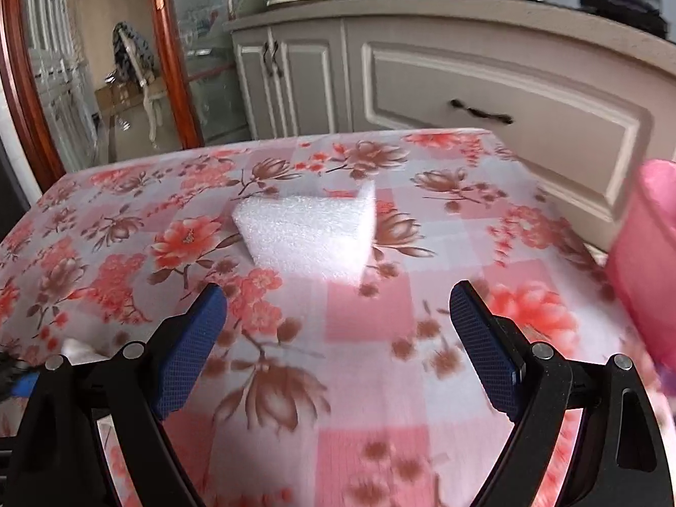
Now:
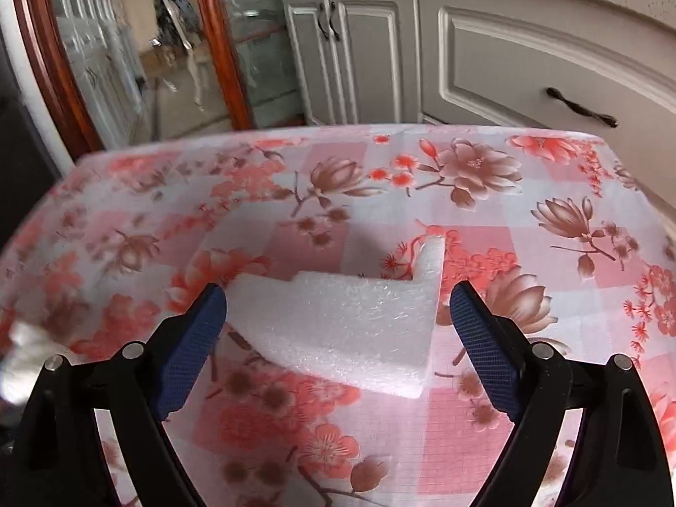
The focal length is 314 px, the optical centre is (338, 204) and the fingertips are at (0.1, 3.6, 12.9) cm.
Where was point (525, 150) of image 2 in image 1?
[416, 143]
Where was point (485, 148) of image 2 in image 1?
[382, 144]
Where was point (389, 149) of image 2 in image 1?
[310, 150]
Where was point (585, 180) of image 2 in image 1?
[464, 157]
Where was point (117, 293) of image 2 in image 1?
[111, 254]
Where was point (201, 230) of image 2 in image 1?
[174, 209]
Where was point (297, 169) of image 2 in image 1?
[243, 167]
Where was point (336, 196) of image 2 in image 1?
[269, 181]
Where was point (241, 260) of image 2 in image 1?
[205, 221]
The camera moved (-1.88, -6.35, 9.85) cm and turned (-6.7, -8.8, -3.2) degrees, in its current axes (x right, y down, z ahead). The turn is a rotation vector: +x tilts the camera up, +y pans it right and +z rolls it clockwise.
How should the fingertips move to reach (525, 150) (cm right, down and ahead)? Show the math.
Same point in image 1: (416, 143)
Lens distortion: too large to triangulate
Depth: about 26.2 cm
Right of the camera: about 18.2 cm
Down from the camera: about -5.3 cm
From the fingertips = (right, down, depth) - fingertips = (18.2, -5.3, 26.2) - (0.1, 3.6, 12.9) = (18.1, -8.9, 13.3) cm
Is that point where the fingertips would close? no
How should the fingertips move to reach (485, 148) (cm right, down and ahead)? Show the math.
Same point in image 1: (382, 144)
Lens distortion: too large to triangulate
Depth: about 27.2 cm
Right of the camera: about 14.0 cm
Down from the camera: about -5.4 cm
From the fingertips = (right, down, depth) - fingertips = (14.0, -5.4, 27.2) - (0.1, 3.6, 12.9) = (13.9, -9.0, 14.3) cm
Is that point where the fingertips would close? no
